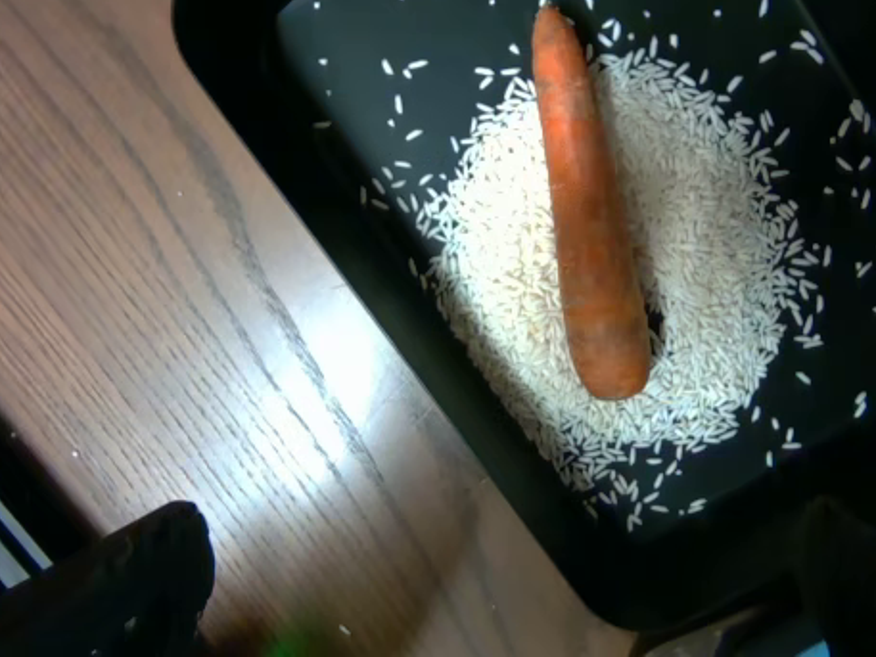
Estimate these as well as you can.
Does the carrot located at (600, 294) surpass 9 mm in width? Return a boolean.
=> true
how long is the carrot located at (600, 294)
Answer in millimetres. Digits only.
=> 127
